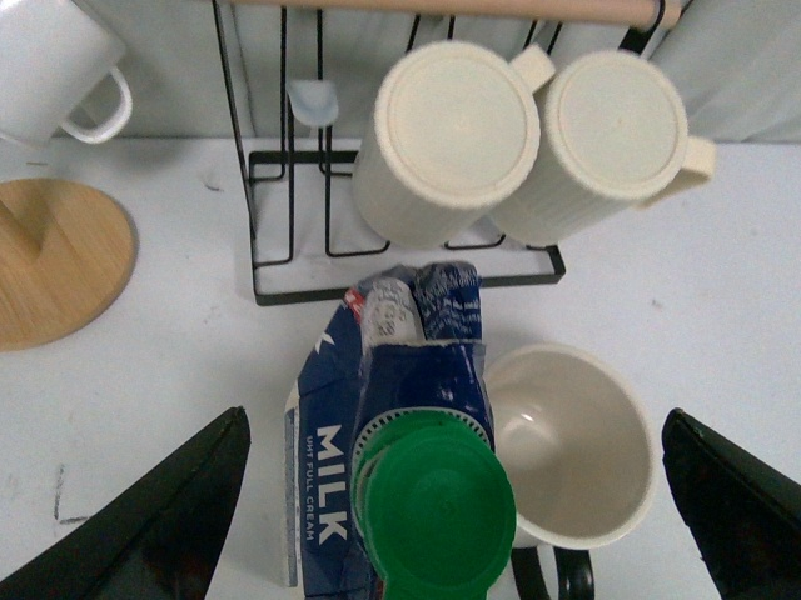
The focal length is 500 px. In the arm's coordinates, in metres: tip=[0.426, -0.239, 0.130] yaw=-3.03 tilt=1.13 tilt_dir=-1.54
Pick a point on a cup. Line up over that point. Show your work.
Cup: pixel (576, 438)
Spot straight below the gripper: (444, 412)
Gap right in the picture ≈ 0.128 m
Gap up in the picture ≈ 0.063 m (measured parallel to the ground, though from here the point appears below the landing spot)
Picture right, in the arm's axes = (cos(yaw), sin(yaw)) = (cos(-3.03), sin(-3.03)) = (-0.994, -0.111)
Picture up, in the arm's axes = (-sin(yaw), cos(yaw)) = (0.111, -0.994)
Move = gap right * picture right + gap up * picture up = 0.128 * (-0.994, -0.111) + 0.063 * (0.111, -0.994) = (-0.120, -0.077) m
New position = tip + move = (0.426, -0.239) + (-0.120, -0.077) = (0.306, -0.316) m
Length of the move = sqrt((-0.120)^2 + (-0.077)^2) = 0.143 m
Lined up before moving (within 0.02 m)? 0.143 >= 0.02, so no
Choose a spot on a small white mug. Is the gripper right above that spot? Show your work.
Small white mug: pixel (56, 69)
Spot straight below the gripper: (444, 412)
Gap right in the picture ≈ -0.157 m
Gap up in the picture ≈ 0.174 m
Picture right, in the arm's axes = (cos(yaw), sin(yaw)) = (cos(-3.03), sin(-3.03)) = (-0.994, -0.111)
Picture up, in the arm's axes = (-sin(yaw), cos(yaw)) = (0.111, -0.994)
Move = gap right * picture right + gap up * picture up = -0.157 * (-0.994, -0.111) + 0.174 * (0.111, -0.994) = (0.175, -0.156) m
New position = tip + move = (0.426, -0.239) + (0.175, -0.156) = (0.601, -0.395) m
Length of the move = sqrt(0.175^2 + (-0.156)^2) = 0.234 m
Lined up (within 0.02 m)? 0.234 >= 0.02, so no
